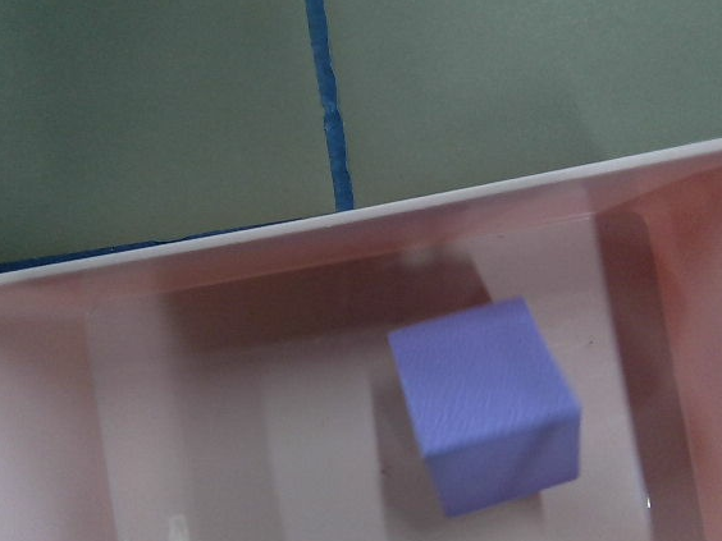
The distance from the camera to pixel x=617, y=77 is 30.0 cm.
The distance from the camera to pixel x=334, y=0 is 32.1 cm.
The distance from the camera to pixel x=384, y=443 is 31.0 cm.
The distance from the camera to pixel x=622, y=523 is 29.3 cm.
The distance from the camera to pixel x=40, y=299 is 28.0 cm.
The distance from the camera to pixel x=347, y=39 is 31.9 cm.
